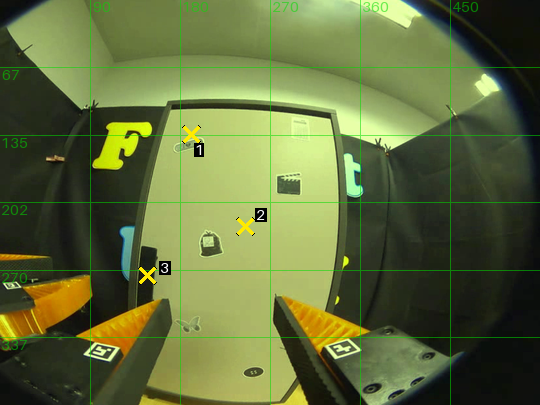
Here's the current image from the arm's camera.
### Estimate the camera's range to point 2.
Approximately 34.7 cm.

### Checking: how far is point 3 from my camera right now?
Approximately 30.1 cm.

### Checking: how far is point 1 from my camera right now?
Approximately 38.3 cm.

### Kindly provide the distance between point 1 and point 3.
Approximately 32.2 cm.

